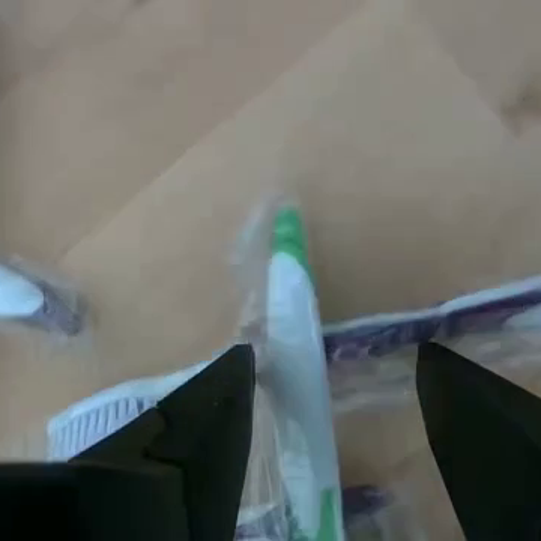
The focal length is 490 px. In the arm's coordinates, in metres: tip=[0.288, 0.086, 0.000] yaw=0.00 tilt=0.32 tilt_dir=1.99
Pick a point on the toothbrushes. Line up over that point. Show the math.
Toothbrushes: pixel (292, 361)
Spot straight below the gripper: (333, 360)
Error right in the image ≈ -0.008 m
Error up in the image ≈ 0.001 m
Image right, in the arm's axes = (cos(yaw), sin(yaw)) = (cos(0.00), sin(0.00)) = (1.000, 0.000)
Image up, in the arm's axes = (-sin(yaw), cos(yaw)) = (0.000, 1.000)
Move = error right × image right + error up × image up = -0.008 × (1.000, 0.000) + 0.001 × (0.000, 1.000) = (-0.008, 0.001) m
Target = tip + move = (0.288, 0.086) + (-0.008, 0.001) = (0.280, 0.087) m
Length of the move = √((-0.008)² + 0.001²) = 0.008 m
Lined up before moving (within 0.02 m)? 0.008 < 0.02, so yes
